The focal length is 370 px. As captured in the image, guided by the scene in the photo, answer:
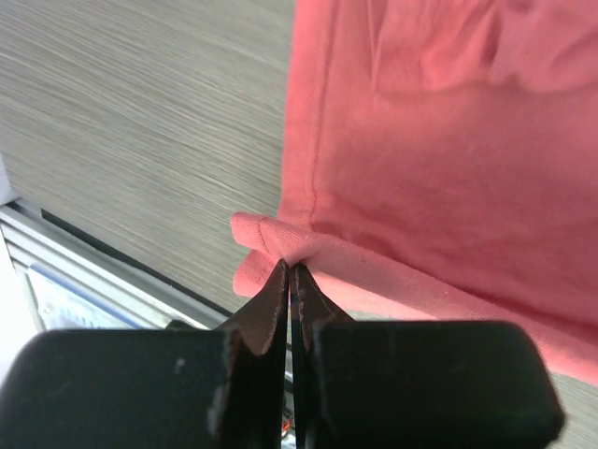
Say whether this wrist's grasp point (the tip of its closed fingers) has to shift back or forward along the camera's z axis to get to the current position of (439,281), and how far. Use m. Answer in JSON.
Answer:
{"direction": "forward", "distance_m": 0.027}

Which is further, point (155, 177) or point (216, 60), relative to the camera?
point (155, 177)

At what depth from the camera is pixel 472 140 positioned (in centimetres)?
16.0

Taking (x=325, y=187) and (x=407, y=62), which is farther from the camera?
(x=325, y=187)

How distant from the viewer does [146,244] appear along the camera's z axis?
300 mm

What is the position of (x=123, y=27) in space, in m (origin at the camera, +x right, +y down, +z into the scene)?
(-0.098, -0.110, 0.201)

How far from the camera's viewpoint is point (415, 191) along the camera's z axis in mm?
183

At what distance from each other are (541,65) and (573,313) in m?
0.122

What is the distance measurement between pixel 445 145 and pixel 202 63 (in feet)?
0.431

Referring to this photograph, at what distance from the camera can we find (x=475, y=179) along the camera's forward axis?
169mm

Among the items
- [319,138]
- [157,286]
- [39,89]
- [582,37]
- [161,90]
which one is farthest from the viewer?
[157,286]

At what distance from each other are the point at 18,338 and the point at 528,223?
57.2 cm

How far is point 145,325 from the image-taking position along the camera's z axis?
14.67 inches

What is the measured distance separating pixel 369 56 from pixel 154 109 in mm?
136

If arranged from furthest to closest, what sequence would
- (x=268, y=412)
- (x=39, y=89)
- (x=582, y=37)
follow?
(x=39, y=89)
(x=582, y=37)
(x=268, y=412)

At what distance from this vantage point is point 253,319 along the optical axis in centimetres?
8.8

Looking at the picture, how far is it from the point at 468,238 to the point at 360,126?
78mm

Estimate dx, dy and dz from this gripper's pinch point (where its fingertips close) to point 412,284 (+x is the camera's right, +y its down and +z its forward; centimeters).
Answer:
(5.4, 0.8, 1.5)

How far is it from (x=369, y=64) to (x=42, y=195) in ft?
1.010

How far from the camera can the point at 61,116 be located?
0.258m

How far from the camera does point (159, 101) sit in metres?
0.218

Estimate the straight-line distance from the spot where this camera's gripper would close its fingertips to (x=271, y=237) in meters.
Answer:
0.020

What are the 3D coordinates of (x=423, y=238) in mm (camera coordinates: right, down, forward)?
(64, 6, 191)

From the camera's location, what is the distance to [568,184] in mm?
154

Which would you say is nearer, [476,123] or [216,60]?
[476,123]

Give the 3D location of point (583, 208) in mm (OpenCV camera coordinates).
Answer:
(123, -8, 157)

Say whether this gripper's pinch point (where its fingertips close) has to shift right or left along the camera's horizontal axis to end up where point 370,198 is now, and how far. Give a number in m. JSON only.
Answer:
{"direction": "right", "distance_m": 0.041}
